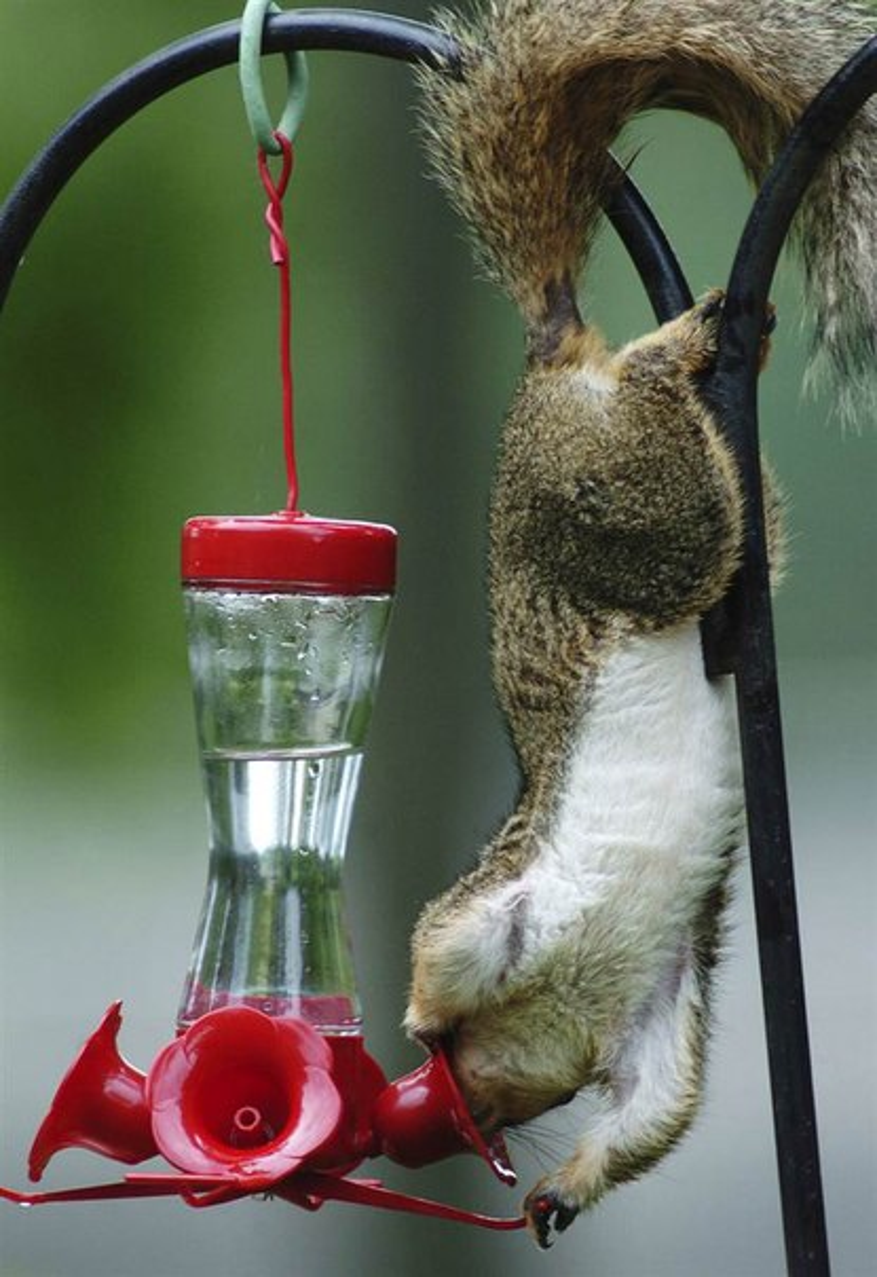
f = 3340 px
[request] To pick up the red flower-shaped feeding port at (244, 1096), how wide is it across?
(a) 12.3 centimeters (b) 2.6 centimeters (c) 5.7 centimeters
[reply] c
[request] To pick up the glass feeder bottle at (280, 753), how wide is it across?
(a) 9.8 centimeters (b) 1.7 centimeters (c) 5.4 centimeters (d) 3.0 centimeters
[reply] c
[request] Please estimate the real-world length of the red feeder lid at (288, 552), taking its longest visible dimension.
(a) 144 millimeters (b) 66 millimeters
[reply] b
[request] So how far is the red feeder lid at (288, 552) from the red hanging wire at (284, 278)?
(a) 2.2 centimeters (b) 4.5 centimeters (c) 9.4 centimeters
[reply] c
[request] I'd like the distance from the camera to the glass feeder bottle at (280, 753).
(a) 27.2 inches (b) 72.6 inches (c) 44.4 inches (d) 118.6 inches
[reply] c
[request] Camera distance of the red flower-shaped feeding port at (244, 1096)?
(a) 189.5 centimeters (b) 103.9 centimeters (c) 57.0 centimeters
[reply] b
